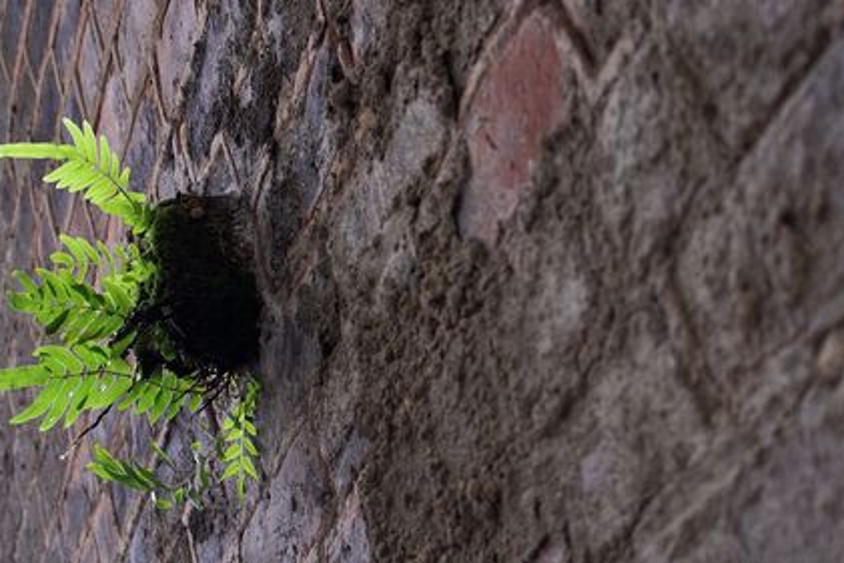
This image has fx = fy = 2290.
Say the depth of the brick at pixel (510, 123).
1.25 meters

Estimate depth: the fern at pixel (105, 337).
1.65 meters

